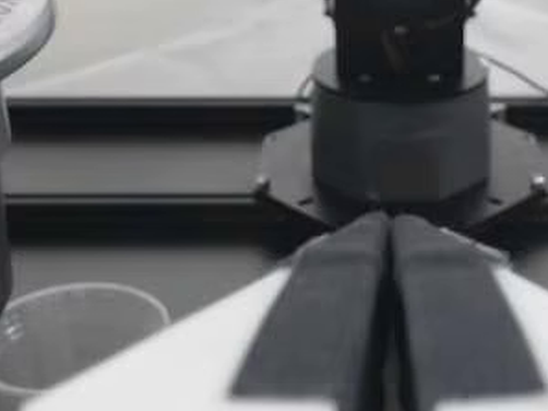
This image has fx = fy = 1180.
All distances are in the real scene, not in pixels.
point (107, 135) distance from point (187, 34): 15.6 cm
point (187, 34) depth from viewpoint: 102.7 cm
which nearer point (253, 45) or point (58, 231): Point (58, 231)
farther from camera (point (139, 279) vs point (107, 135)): Point (107, 135)
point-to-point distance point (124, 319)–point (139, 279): 10.1 cm
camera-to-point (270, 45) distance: 102.4 cm
